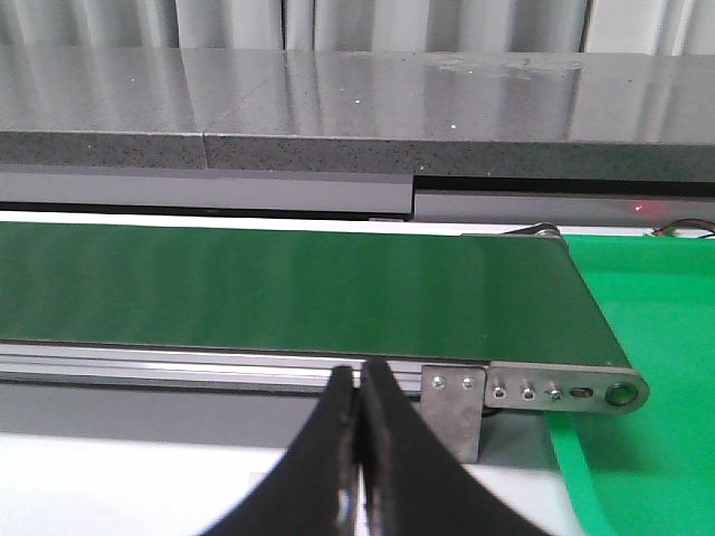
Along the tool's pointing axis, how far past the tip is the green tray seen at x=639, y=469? 6 inches
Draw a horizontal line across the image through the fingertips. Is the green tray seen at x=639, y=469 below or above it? below
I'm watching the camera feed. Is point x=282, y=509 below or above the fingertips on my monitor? below
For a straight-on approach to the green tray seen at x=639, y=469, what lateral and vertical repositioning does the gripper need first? right by 6 inches, down by 6 inches
